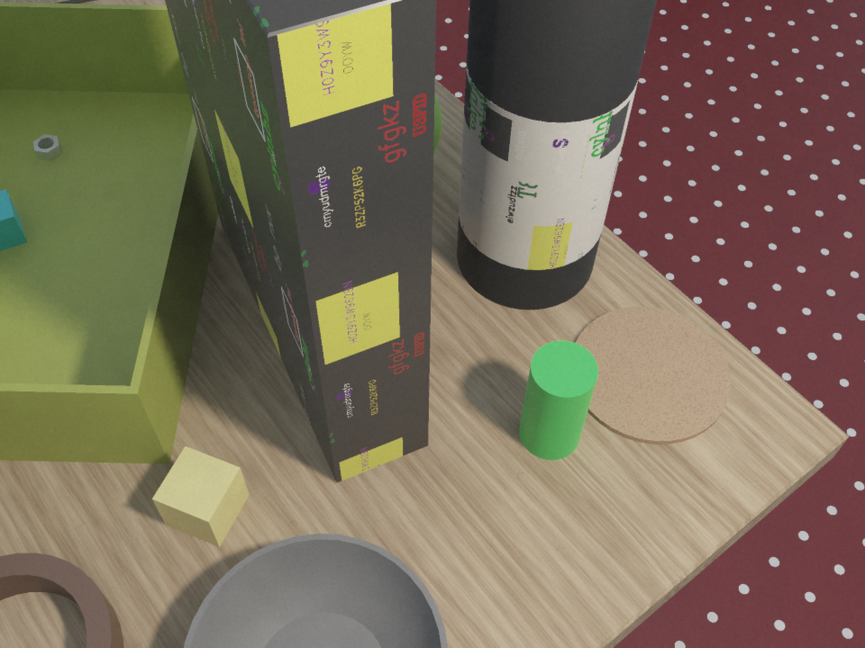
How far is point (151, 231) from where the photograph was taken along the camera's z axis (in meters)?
0.62

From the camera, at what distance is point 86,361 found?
1.863 feet

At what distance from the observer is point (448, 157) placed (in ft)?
2.20

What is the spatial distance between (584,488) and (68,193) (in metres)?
0.39

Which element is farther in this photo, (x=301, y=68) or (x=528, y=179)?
(x=528, y=179)

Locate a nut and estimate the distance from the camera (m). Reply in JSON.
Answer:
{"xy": [47, 143], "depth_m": 0.665}

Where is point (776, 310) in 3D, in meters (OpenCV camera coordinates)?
(0.502, -0.019, 1.415)

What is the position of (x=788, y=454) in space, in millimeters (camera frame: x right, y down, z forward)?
(199, 73, 542)

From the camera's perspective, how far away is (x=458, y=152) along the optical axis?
0.67 m

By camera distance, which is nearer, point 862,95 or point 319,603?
point 319,603

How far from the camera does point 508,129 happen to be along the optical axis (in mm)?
482

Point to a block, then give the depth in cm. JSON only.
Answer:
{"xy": [201, 496], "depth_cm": 48.7}

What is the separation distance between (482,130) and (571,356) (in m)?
0.12

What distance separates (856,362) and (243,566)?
113.6cm

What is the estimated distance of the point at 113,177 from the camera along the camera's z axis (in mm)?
652

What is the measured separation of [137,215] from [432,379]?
229mm

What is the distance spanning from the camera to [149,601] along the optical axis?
0.49 metres

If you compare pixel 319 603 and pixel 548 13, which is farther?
pixel 319 603

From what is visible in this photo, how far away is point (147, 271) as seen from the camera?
0.61 meters
